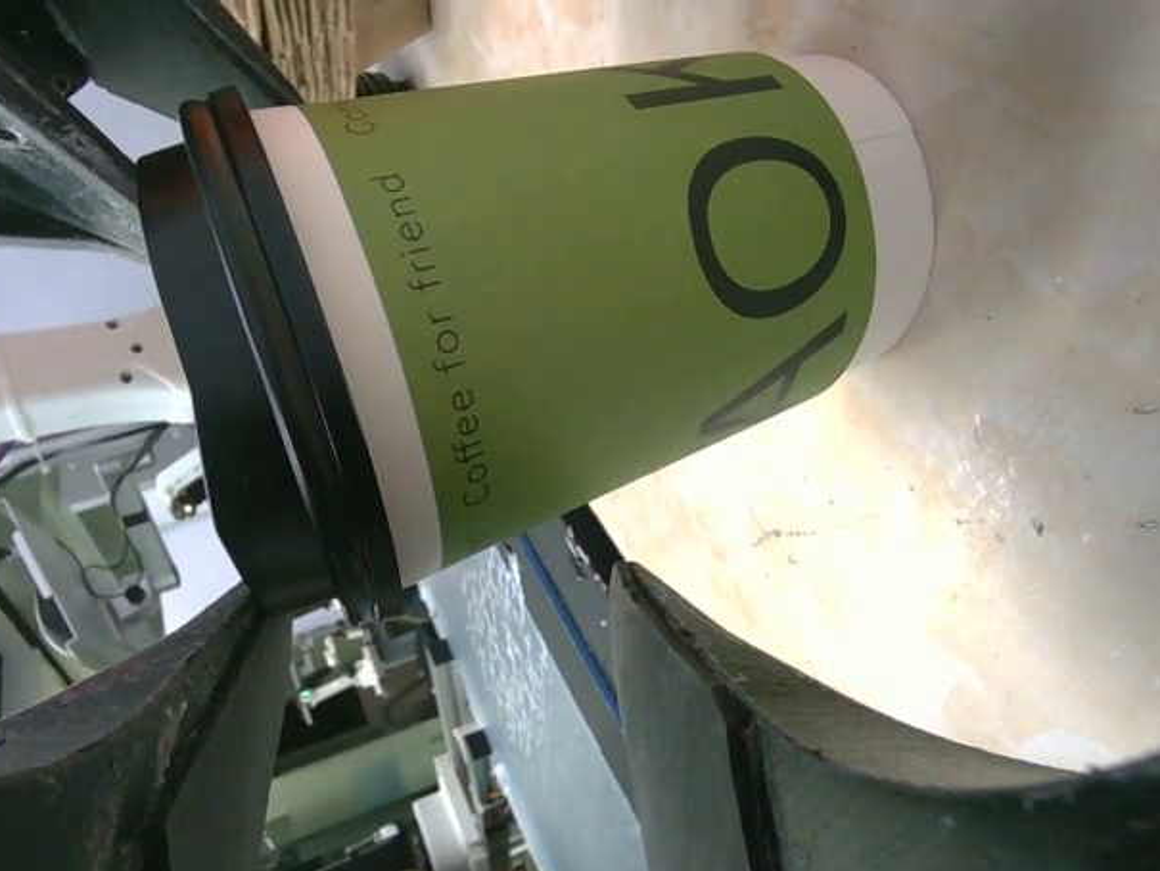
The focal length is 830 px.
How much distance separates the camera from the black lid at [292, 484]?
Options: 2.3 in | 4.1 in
4.1 in
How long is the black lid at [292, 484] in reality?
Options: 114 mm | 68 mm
68 mm
